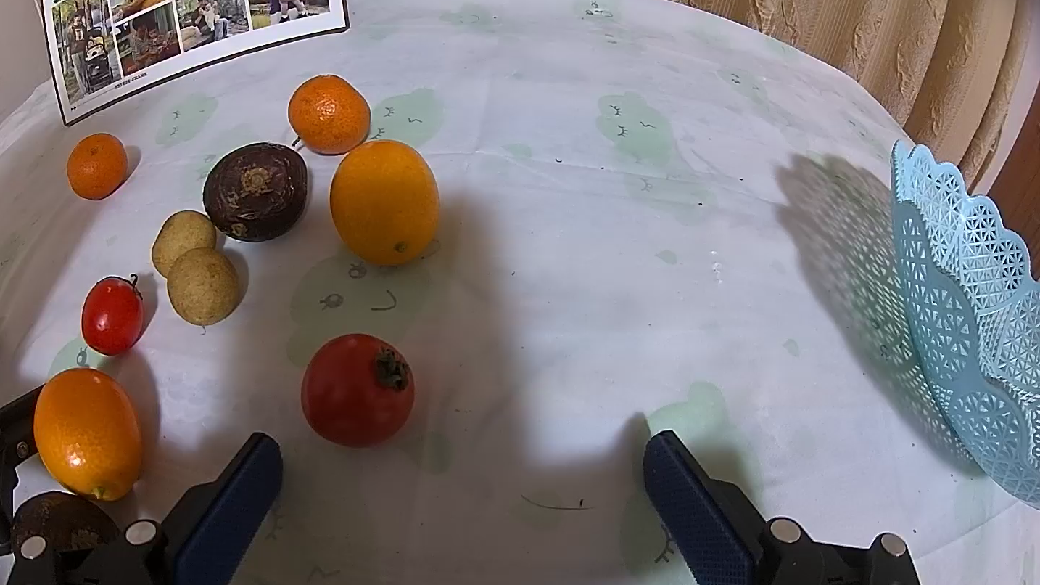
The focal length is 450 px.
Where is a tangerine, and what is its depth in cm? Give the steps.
Pixel: (384, 192)
Endpoints: (329, 202), (438, 202)
Size in the image = 438 - 329 = 109 px
Physical size: about 3.5 cm
Distance = focal length * physical size / size in the image = 450 * 3.5 / 109 = 14.4 cm
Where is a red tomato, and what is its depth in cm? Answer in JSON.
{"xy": [355, 386], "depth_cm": 10.1}
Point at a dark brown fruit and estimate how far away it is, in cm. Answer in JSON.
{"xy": [254, 192], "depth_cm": 15.1}
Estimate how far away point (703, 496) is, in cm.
7.7
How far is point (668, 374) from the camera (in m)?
0.125
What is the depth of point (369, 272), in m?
0.152
